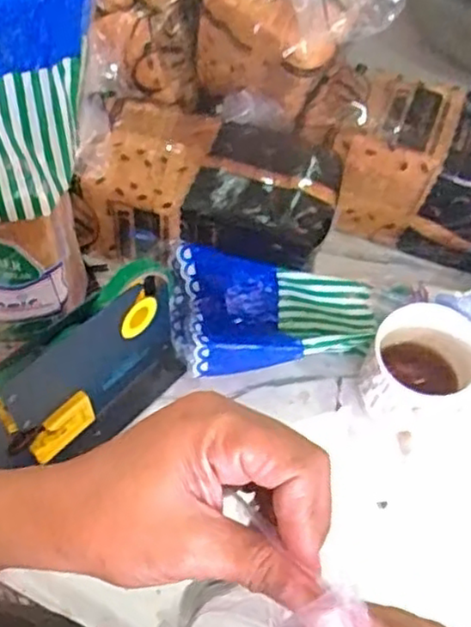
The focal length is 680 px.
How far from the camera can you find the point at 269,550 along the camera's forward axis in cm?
23.9

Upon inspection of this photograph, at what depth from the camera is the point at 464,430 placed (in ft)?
1.991

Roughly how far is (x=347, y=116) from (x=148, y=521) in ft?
1.694

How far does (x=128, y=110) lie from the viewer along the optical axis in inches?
25.95

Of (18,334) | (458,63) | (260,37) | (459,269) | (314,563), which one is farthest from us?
(458,63)

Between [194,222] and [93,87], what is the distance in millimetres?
147

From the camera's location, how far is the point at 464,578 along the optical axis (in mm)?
547

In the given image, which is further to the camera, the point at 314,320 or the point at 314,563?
the point at 314,320

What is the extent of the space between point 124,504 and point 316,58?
18.89 inches

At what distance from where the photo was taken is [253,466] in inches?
9.14

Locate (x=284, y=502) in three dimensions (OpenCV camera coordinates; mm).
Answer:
(17, 65, 232)

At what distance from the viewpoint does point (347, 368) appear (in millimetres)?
637

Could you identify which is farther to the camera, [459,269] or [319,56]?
[459,269]

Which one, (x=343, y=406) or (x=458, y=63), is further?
(x=458, y=63)

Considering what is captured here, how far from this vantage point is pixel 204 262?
642mm

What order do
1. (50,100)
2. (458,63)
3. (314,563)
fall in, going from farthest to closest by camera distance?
(458,63) > (50,100) > (314,563)

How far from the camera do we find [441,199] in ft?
2.172

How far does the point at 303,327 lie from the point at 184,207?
0.502 feet

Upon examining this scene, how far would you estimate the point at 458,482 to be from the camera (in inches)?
23.07

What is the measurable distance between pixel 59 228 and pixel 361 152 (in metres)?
0.311

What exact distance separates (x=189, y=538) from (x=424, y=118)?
1.780 ft

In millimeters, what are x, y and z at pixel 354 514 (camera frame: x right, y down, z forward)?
(102, 175, 588)

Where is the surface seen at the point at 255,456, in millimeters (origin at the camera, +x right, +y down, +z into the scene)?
(7, 49, 229)
